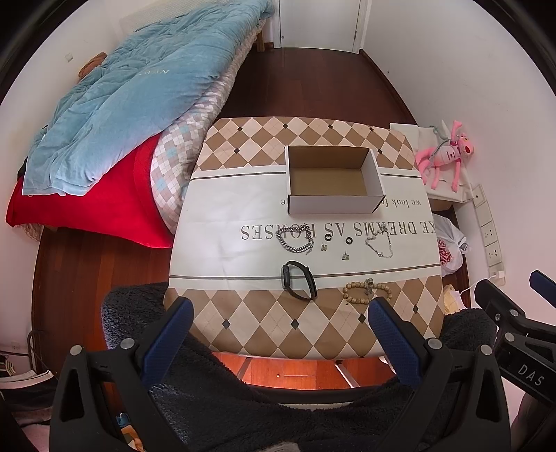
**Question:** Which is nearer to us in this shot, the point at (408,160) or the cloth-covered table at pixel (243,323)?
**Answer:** the cloth-covered table at pixel (243,323)

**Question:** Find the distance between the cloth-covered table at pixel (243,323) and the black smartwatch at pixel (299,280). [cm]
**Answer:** 12.8 cm

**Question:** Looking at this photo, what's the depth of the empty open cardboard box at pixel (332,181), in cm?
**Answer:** 45.0 cm

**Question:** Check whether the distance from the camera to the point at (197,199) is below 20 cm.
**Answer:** no

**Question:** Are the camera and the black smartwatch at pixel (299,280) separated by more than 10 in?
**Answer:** yes

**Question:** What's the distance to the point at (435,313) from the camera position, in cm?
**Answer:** 34.1 cm

